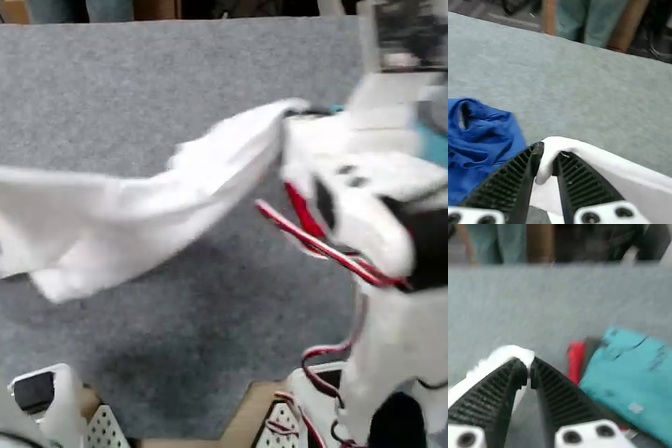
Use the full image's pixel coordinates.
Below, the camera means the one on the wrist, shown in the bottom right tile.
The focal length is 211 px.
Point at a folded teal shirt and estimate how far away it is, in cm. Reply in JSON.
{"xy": [634, 378], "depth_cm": 31.6}
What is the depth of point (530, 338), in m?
0.431
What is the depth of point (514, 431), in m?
0.348
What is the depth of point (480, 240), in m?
1.024
